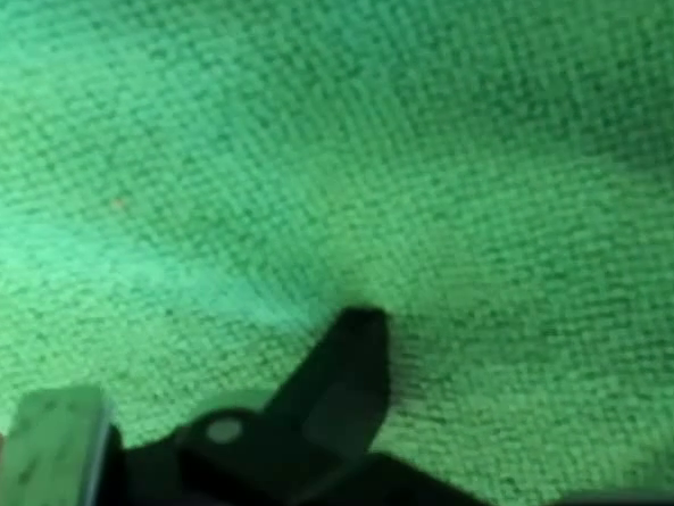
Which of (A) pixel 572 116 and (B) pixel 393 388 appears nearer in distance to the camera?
(A) pixel 572 116

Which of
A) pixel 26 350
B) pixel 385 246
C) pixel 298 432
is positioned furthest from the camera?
pixel 26 350

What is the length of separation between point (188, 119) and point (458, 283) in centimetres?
5.1

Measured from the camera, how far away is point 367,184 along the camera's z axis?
13.4 cm

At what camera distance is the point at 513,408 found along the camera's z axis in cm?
14.9

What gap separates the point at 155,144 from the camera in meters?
0.135

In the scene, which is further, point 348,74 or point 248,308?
point 248,308

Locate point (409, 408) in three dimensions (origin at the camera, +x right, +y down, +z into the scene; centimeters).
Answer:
(1.4, 2.9, 15.4)

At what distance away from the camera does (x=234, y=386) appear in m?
0.159

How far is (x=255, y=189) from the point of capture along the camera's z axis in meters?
0.137

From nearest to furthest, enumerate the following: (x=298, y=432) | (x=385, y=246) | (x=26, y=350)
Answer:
(x=298, y=432) → (x=385, y=246) → (x=26, y=350)

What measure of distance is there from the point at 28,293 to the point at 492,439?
8.6 centimetres

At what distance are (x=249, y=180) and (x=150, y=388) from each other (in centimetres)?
4.9

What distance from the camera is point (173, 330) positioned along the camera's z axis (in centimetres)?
15.5

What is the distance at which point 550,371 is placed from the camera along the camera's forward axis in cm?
14.5

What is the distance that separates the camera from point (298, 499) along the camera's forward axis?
0.329 feet

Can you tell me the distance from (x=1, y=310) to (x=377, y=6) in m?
0.088

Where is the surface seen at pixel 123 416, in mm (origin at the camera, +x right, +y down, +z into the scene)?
(-40, 31, 166)

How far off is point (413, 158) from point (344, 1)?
1.03 inches

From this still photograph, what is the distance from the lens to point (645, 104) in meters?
0.121

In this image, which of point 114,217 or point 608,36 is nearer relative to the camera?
point 608,36

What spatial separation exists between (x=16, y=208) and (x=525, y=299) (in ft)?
0.276

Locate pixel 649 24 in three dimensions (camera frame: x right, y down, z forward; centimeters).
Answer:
(4.6, -3.3, 11.6)
